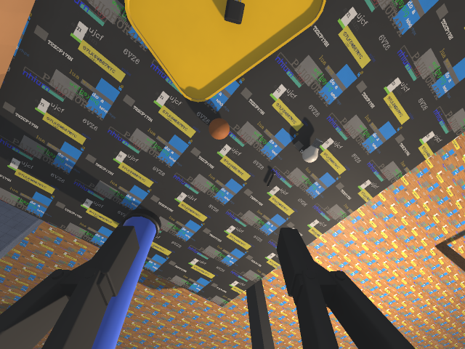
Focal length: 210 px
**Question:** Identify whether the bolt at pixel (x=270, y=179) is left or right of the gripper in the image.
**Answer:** Right

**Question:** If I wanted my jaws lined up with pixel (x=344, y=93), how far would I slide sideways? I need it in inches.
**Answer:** Right by 9.3 in

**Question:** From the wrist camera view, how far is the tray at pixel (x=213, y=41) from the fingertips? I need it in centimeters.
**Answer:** 33.9 cm

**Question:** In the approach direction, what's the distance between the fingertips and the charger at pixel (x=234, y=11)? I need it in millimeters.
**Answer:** 287 mm

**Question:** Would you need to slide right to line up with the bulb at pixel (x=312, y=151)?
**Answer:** Yes

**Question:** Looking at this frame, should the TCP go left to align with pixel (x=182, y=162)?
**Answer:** Yes

